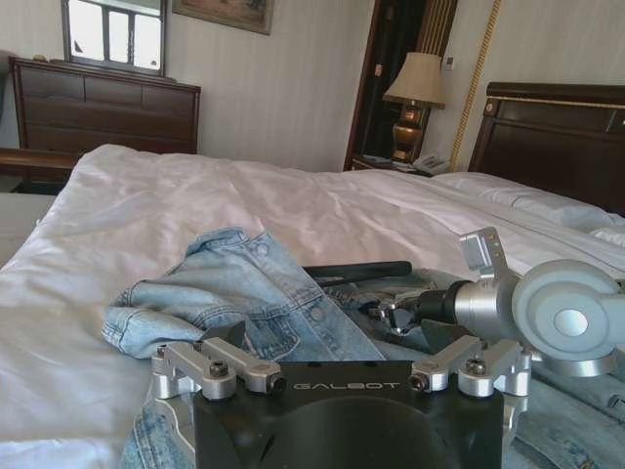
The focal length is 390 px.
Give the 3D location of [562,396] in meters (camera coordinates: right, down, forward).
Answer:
(0.294, 0.185, 0.454)

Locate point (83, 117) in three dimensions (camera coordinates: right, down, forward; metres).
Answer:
(-1.509, -0.801, 2.506)

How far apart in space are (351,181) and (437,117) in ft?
4.27

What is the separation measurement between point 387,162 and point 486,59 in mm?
818

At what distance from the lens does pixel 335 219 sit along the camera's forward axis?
3.547 ft

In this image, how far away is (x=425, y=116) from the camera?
8.615 feet

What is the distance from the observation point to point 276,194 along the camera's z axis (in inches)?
47.77

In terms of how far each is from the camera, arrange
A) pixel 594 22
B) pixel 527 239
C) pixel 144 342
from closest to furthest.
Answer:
pixel 144 342, pixel 527 239, pixel 594 22

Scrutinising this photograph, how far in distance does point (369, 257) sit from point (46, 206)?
106.5 cm

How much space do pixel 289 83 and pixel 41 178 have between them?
2.03 meters

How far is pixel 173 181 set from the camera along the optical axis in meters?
1.17

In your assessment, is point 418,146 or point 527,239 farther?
point 418,146

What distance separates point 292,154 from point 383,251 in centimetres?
285.4

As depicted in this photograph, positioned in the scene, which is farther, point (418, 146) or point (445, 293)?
point (418, 146)

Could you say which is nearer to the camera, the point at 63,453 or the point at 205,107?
the point at 63,453

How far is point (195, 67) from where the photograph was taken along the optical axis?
3.01m

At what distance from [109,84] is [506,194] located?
8.078 ft

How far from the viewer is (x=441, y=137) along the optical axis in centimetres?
257.1

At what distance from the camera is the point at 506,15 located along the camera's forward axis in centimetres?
212.3

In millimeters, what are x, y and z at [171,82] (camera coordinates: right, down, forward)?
(-981, -1084, 2639)

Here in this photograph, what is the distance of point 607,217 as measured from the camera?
4.826ft

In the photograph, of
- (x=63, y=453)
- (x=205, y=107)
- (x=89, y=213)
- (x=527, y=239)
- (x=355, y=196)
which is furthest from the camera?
(x=205, y=107)

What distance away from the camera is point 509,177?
207.2 centimetres
